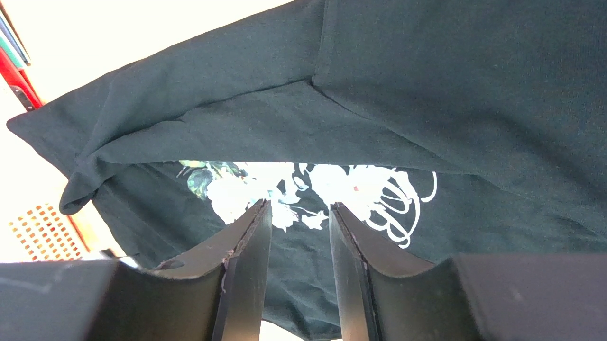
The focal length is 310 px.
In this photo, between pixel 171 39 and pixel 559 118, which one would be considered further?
pixel 171 39

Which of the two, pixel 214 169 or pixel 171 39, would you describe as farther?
pixel 214 169

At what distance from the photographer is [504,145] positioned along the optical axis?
0.188 m

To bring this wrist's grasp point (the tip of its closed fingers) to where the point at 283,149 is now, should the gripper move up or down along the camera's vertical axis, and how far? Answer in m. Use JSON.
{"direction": "up", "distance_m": 0.034}

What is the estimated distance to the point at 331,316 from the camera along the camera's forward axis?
33.8 centimetres

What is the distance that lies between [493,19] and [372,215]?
15.6 centimetres

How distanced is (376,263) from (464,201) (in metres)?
0.178

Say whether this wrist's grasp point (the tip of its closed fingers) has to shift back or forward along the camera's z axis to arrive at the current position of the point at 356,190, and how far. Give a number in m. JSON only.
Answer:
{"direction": "forward", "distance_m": 0.098}

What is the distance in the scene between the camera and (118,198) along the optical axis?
0.401 m

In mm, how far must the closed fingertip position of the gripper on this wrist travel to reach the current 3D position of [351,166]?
101

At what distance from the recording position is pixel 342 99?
22.2 cm

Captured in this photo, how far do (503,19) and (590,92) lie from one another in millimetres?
59

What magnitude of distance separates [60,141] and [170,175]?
6.76 inches

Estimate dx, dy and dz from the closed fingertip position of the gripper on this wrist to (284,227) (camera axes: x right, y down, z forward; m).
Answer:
(-0.014, 0.041, 0.158)

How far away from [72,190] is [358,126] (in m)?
0.391

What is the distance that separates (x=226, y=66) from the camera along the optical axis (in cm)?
24.8

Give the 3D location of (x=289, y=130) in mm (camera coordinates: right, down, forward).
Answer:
(-8, -31, 244)

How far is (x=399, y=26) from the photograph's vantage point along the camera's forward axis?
0.616 feet

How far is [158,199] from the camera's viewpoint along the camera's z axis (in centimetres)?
38.3

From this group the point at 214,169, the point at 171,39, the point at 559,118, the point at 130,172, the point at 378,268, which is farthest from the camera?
the point at 130,172

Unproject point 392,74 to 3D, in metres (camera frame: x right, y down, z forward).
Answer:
(0.061, -0.063, 0.201)

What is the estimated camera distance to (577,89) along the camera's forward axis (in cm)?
16.1

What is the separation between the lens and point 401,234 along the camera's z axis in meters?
0.250

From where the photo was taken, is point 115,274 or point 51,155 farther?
point 51,155

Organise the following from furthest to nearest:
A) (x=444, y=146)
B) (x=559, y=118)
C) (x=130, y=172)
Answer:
(x=130, y=172)
(x=444, y=146)
(x=559, y=118)

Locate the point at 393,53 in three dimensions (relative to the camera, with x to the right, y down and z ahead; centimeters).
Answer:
(6.0, -7.5, 19.6)

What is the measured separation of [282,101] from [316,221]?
116mm
